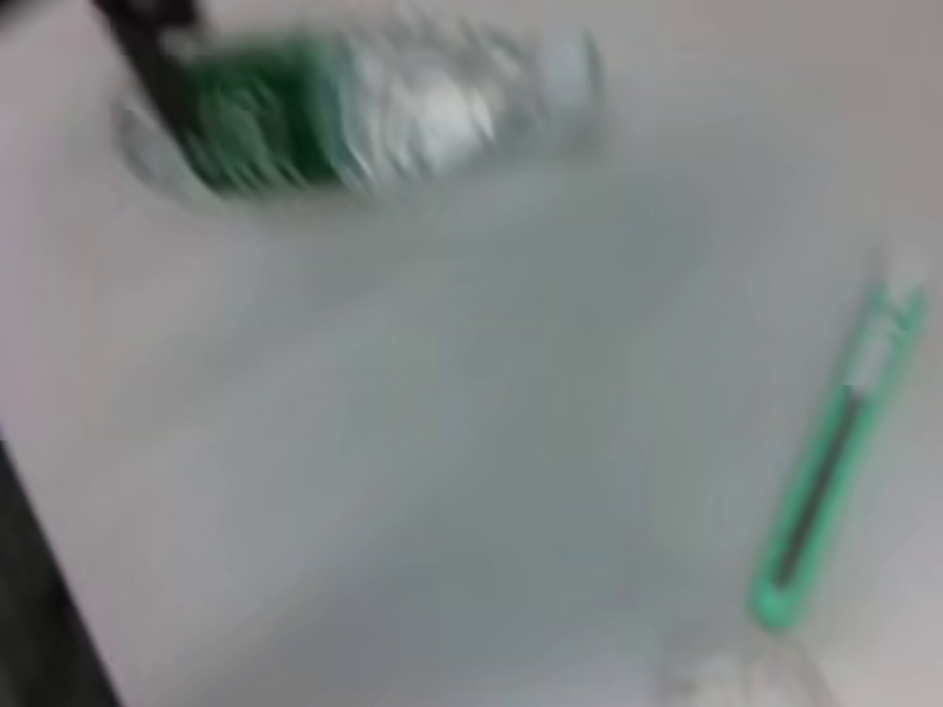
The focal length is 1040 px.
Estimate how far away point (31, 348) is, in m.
0.42
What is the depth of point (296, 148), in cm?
37.3
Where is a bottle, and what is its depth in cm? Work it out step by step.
Position in the image: (391, 104)
Endpoints: (122, 147), (600, 71)
Apparent size = sqrt((600 - 122)**2 + (147 - 71)**2) = 484 px
Physical size ~ 17.7 cm
Depth = focal length * physical size / apparent size = 1040 * 17.7 / 484 = 38.0 cm
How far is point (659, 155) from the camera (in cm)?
38.2
